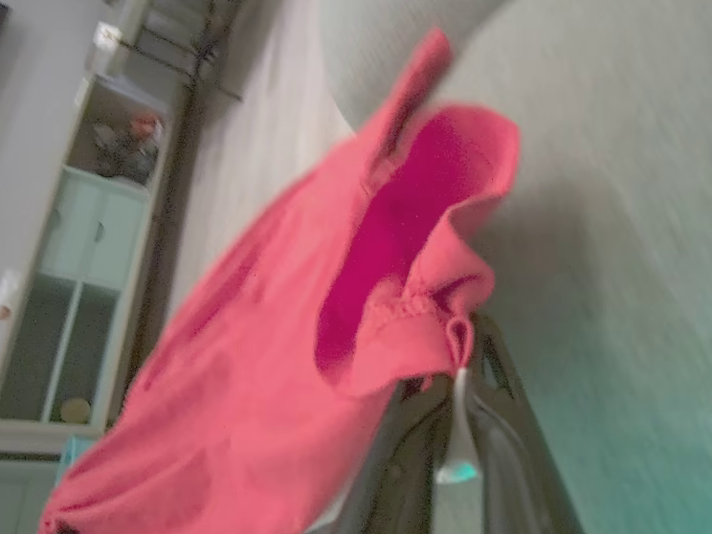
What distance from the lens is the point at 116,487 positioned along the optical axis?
0.25m

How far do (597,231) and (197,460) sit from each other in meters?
0.19

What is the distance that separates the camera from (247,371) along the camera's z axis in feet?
0.77

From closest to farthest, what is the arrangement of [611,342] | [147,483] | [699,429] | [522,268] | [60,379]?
1. [699,429]
2. [611,342]
3. [522,268]
4. [147,483]
5. [60,379]

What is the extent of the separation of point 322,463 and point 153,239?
2415 mm

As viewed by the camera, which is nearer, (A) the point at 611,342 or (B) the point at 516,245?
(A) the point at 611,342

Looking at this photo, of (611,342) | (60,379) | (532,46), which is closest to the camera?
(611,342)

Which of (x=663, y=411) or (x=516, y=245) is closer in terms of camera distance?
(x=663, y=411)

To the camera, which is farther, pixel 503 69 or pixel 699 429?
pixel 503 69

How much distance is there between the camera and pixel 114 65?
2098mm

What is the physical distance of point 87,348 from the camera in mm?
2041

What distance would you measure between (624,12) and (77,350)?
88.03 inches

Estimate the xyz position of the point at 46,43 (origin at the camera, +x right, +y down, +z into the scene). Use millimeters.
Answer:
(-1502, -1098, 2639)

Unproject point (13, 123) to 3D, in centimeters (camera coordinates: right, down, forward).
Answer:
(-152.0, -64.1, 243.3)

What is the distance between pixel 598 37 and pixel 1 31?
3.07m

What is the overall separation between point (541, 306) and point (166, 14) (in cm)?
332.9

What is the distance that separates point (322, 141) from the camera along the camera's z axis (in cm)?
134.0

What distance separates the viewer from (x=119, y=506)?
230 millimetres

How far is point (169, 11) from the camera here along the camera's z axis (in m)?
2.95

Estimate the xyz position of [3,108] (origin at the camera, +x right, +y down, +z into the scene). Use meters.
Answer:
(-1.565, -0.709, 2.433)

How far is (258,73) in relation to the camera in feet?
6.67

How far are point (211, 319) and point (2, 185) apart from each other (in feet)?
8.30

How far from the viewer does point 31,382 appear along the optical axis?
1.91 metres
